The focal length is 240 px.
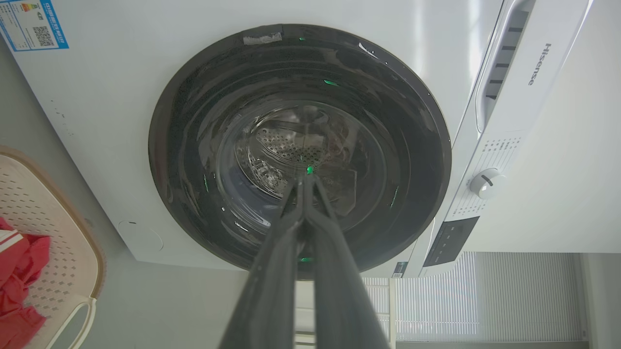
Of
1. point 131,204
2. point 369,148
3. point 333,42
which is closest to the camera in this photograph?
point 333,42

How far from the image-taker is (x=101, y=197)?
0.51m

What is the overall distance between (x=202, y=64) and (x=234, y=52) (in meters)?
0.05

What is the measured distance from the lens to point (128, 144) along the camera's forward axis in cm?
43.1

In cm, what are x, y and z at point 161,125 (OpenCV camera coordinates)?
(-22.9, -6.4, 36.6)

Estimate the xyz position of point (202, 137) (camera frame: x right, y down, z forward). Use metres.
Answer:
(-0.174, -0.048, 0.386)

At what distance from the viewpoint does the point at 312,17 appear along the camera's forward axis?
0.30 metres

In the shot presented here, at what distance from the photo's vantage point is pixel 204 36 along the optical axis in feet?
1.06

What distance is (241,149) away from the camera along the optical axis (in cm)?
43.5

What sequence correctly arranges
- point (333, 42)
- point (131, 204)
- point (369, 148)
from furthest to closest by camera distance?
1. point (131, 204)
2. point (369, 148)
3. point (333, 42)

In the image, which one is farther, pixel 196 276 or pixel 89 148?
pixel 196 276

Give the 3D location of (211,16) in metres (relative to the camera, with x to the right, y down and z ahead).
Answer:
(-0.130, -0.201, 0.311)

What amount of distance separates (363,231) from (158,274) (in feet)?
2.21

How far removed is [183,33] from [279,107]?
0.541ft

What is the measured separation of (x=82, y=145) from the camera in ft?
1.46

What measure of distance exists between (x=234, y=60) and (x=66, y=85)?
1.061 ft

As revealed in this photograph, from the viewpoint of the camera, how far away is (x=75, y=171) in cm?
48.1

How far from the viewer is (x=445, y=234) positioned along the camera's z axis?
0.53m

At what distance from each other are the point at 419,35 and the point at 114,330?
90.4 centimetres

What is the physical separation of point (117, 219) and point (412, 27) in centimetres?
69.6

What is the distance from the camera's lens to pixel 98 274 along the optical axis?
1.316ft

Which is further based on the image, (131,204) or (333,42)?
(131,204)

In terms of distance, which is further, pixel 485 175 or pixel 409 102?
pixel 485 175
